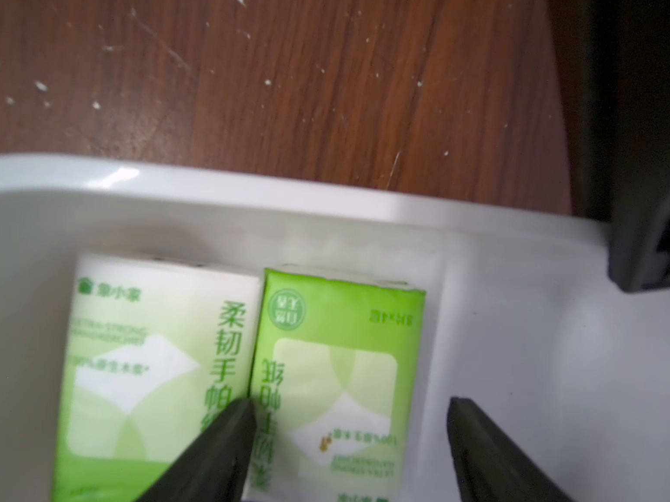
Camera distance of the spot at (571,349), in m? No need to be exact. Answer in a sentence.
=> Measured from the camera, the spot at (571,349) is 0.13 meters away.
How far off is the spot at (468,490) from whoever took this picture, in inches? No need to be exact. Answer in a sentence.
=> Looking through the camera, the spot at (468,490) is about 3 inches away.
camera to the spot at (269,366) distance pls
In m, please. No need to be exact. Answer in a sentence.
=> The camera sees the spot at (269,366) at a depth of 0.09 meters.
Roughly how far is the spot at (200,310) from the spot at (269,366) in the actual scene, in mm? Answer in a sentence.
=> A straight line from the spot at (200,310) to the spot at (269,366) would be 25 millimeters long.
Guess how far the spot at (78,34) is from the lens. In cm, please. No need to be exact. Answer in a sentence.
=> The spot at (78,34) is at a depth of 10 centimeters.
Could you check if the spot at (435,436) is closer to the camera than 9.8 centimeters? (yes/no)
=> no
